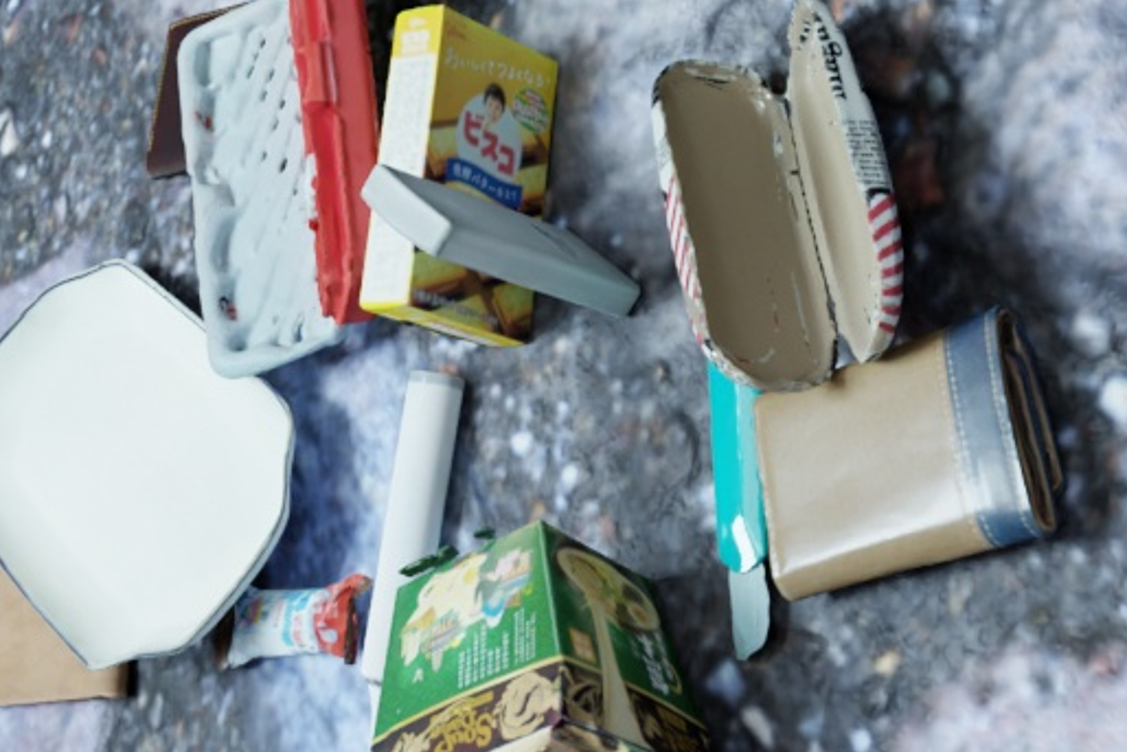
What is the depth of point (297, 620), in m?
0.942
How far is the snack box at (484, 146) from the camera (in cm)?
91.6
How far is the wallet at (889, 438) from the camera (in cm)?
76.8
